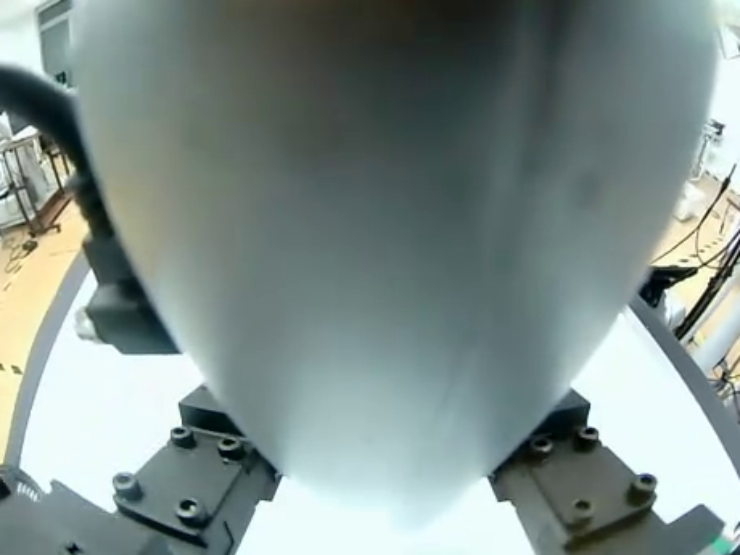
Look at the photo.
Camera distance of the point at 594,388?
22.1 centimeters
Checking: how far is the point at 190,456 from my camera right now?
6.0 centimeters
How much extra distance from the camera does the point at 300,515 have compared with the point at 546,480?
11.1 centimeters
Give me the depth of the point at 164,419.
20.2 centimeters
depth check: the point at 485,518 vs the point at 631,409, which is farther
the point at 631,409
